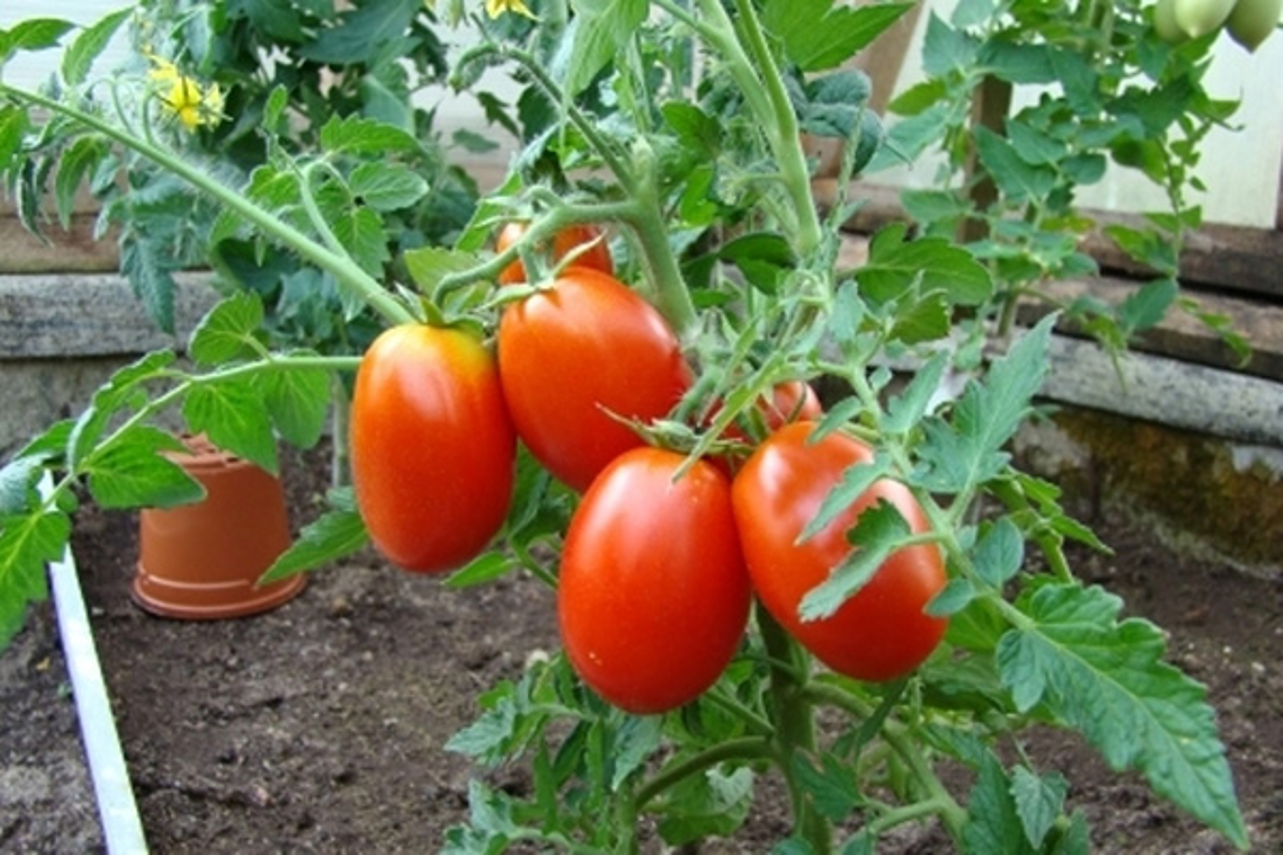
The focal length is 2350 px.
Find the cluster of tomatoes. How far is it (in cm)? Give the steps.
Location: (634, 490)
Endpoints: (364, 358), (933, 648)
Apparent size = √((933 − 364)² + (648 − 358)²) = 639 px
True size ≈ 18.8 cm
Depth = focal length × true size ÷ apparent size = 2350 × 18.8 ÷ 639 = 69.1 cm
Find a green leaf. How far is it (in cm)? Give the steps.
Location: (1121, 697)
Endpoints: (1023, 603), (1245, 830)
Apparent size = √((1245 − 1023)² + (830 − 603)²) = 318 px
True size ≈ 8.1 cm
Depth = focal length × true size ÷ apparent size = 2350 × 8.1 ÷ 318 = 59.9 cm
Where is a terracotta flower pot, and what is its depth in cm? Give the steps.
Location: (214, 541)
Endpoints: (178, 616), (253, 464)
Apparent size = √((253 − 178)² + (616 − 464)²) = 169 px
True size ≈ 10.0 cm
Depth = focal length × true size ÷ apparent size = 2350 × 10.0 ÷ 169 = 139.1 cm
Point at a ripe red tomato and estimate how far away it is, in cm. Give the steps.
Location: (653, 582)
Endpoints: (644, 712), (661, 449)
Apparent size = √((661 − 644)² + (712 − 449)²) = 264 px
True size ≈ 7.6 cm
Depth = focal length × true size ÷ apparent size = 2350 × 7.6 ÷ 264 = 67.7 cm
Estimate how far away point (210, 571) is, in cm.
138.0
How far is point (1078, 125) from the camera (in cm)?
120.2
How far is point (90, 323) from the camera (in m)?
1.651
